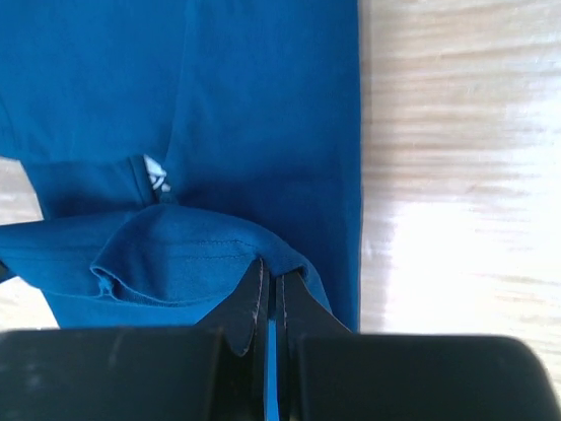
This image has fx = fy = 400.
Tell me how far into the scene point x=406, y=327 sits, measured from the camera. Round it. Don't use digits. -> Twenty centimetres.
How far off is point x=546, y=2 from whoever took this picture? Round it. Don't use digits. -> Twelve centimetres.
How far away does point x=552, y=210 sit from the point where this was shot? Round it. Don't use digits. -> Fifteen centimetres.
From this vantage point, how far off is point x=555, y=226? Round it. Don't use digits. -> Fifteen centimetres.
